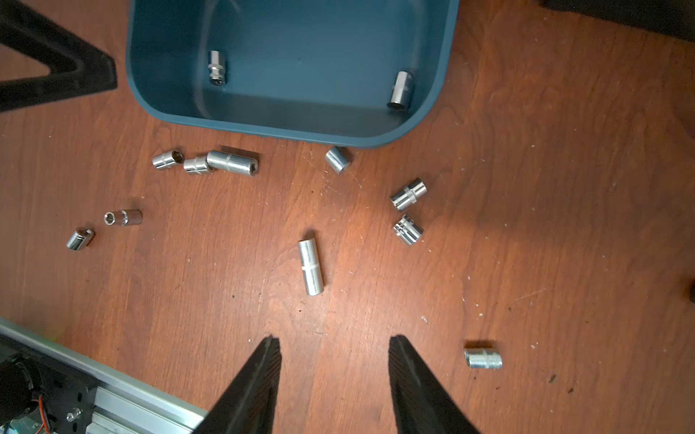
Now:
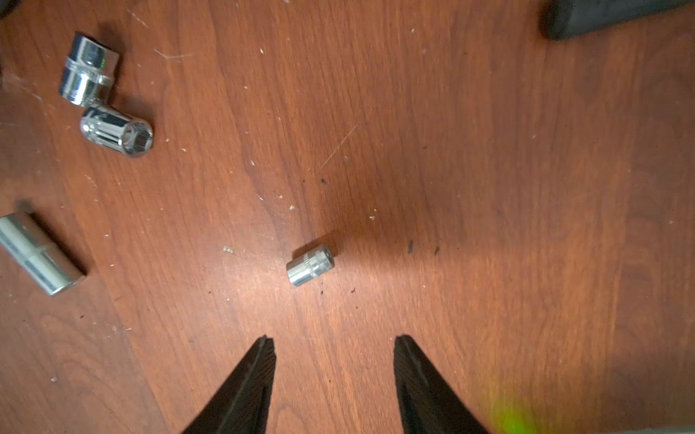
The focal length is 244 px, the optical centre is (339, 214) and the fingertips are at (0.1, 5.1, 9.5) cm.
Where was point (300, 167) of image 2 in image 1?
[498, 295]
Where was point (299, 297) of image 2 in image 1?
[456, 373]
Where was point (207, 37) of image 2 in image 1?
[477, 204]
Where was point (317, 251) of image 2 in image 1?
[494, 352]
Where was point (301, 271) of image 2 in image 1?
[480, 361]
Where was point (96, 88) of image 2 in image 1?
[409, 204]
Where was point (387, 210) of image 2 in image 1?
[545, 347]
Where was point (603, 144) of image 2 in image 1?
out of view
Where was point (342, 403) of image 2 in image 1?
out of view
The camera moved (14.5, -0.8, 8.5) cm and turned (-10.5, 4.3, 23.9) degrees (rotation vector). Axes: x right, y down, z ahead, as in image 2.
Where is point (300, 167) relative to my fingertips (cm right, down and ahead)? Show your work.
In image 1: (498, 295)
Lens distortion: small
With the camera's turn undone = (498, 295) rotated by (10.5, -4.3, -23.9) degrees = (480, 184)
Shift in x = 480 − 300 = 180 px
Pixels from centre = 480 − 339 = 141 px
Depth = (focal length × move right − pixels from centre × move ahead) ÷ shift = (244 × 14.5 − 141 × 8.5) ÷ 180 = (3538 − 1198.5) ÷ 180 = 2339.5 ÷ 180 = 13.0 cm
Right of the camera ≈ -2.0 cm
Down from the camera ≈ -2.3 cm
Offset = (right, down, depth) − fingertips = (-2.0, -2.3, 13.0) − (0.1, 5.1, 9.5) = (-2.1, -7.4, 3.5) cm
Between the fingers? no
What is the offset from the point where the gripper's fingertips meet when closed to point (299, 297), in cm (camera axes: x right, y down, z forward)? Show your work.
In image 1: (456, 373)
Lens distortion: small
With the camera's turn undone = (456, 373) rotated by (10.5, -4.3, -23.9) degrees = (466, 263)
Shift in x = 466 − 299 = 167 px
Pixels from centre = 466 − 339 = 127 px
Depth = (focal length × move right − pixels from centre × move ahead) ÷ shift = (244 × 14.5 − 127 × 8.5) ÷ 167 = (3538 − 1079.5) ÷ 167 = 2458.5 ÷ 167 = 14.7 cm
Right of the camera ≈ -2.4 cm
Down from the camera ≈ 4.6 cm
Offset = (right, down, depth) − fingertips = (-2.4, 4.6, 14.7) − (0.1, 5.1, 9.5) = (-2.5, -0.5, 5.2) cm
Between the fingers? no
